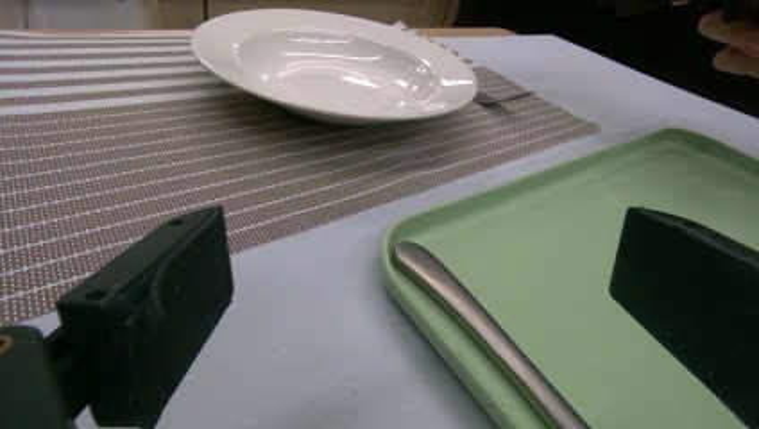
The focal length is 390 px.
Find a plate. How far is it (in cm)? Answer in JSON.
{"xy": [341, 67], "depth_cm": 34.3}
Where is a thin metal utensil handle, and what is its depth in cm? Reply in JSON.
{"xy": [417, 263], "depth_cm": 17.5}
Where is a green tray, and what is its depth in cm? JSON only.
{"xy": [523, 238], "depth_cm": 21.5}
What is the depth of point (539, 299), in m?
0.18
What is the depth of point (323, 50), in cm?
34.7
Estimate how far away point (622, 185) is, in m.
0.28
